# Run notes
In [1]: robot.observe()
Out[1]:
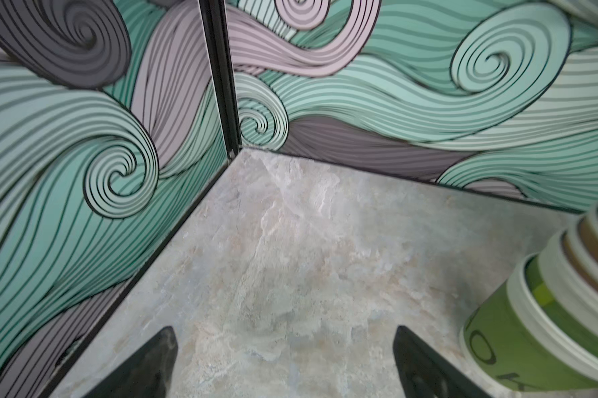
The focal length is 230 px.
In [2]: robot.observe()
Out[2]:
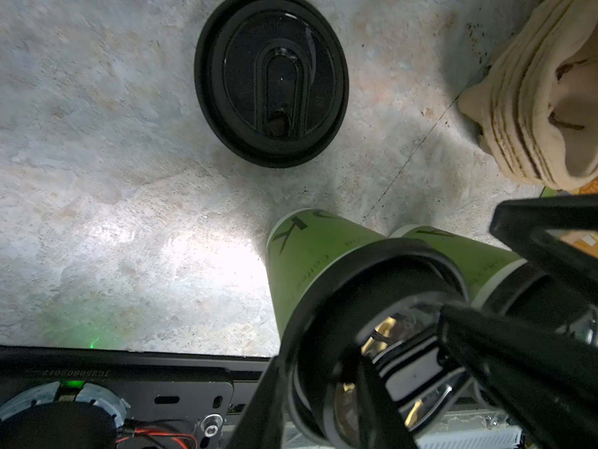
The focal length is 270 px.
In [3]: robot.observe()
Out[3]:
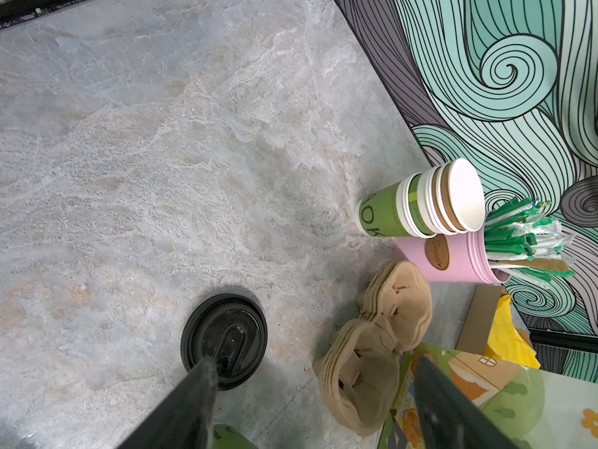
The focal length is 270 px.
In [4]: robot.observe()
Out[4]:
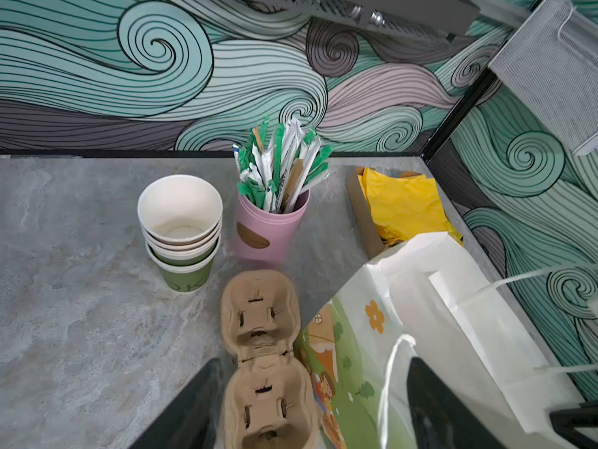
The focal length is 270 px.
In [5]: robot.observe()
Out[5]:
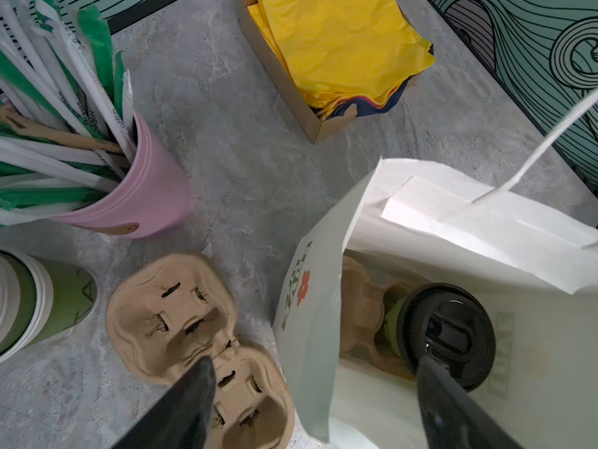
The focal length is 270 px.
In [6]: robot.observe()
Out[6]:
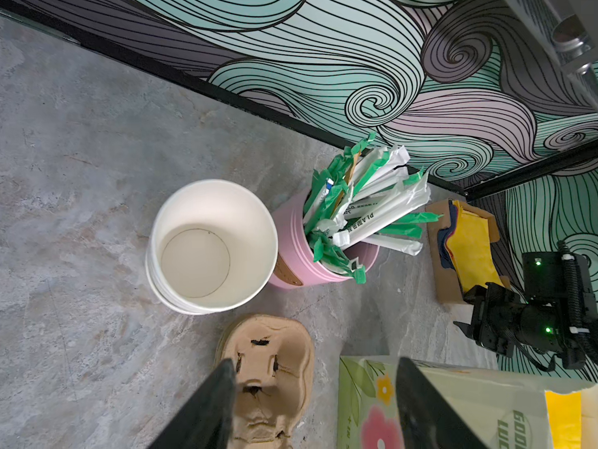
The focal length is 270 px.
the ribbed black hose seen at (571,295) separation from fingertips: 42.5 centimetres
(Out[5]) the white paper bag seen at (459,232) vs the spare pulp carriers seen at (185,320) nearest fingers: the white paper bag
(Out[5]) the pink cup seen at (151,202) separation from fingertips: 23.0 centimetres
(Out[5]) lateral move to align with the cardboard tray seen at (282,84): 4.2 centimetres left
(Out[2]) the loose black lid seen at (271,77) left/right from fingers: 2.2 centimetres left
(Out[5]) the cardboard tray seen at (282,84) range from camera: 38.7 centimetres
